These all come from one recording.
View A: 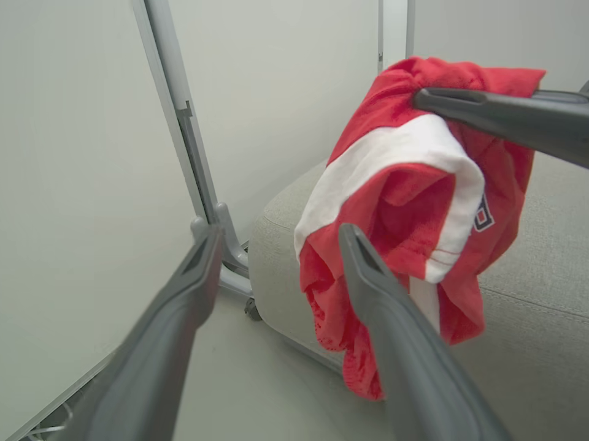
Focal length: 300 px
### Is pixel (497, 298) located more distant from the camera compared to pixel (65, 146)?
No.

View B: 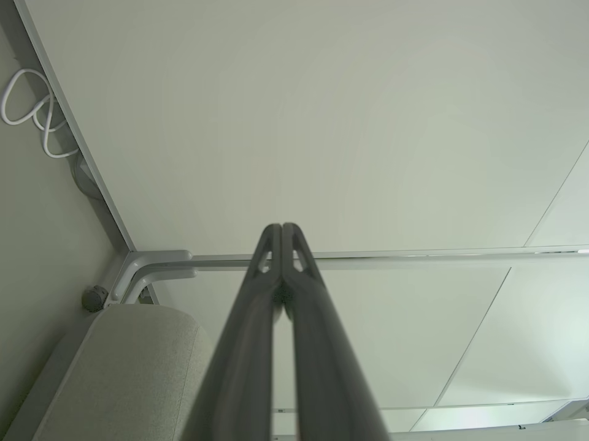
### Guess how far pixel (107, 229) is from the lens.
Close to 843mm.

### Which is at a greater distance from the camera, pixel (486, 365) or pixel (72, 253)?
Pixel (486, 365) is further.

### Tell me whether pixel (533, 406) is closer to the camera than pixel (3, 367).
No.

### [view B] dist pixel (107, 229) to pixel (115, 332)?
It's about 329mm.

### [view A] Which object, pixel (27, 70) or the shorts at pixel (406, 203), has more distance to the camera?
Pixel (27, 70) is deeper.

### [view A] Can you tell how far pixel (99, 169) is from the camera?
It's about 523mm away.

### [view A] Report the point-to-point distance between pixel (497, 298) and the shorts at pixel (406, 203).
Approximately 251mm.

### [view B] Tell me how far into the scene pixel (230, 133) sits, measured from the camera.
Somewhere near 647mm.

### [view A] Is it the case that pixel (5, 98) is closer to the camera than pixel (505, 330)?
No.

